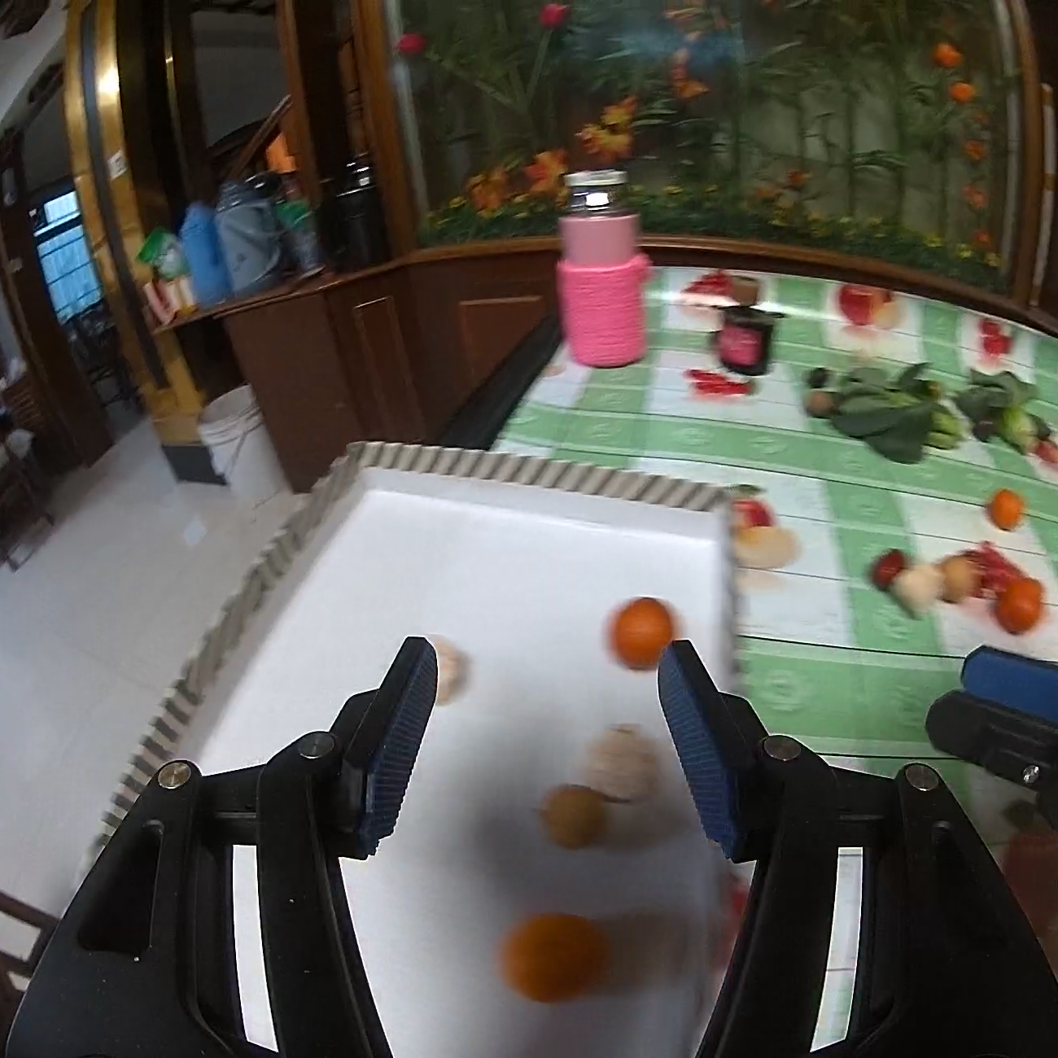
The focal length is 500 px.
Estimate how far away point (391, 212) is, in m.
1.10
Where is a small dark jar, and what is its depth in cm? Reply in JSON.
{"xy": [747, 338], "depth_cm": 40.8}
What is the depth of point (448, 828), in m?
0.16
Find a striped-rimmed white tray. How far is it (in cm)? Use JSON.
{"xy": [520, 478], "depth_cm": 28.1}
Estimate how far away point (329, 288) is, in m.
1.12
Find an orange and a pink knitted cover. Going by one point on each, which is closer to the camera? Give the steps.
Orange: pixel (641, 631), depth ~ 20.2 cm
Pink knitted cover: pixel (601, 280), depth ~ 39.5 cm
Compare the depths: 20.2 < 39.5
Closer to the camera: orange
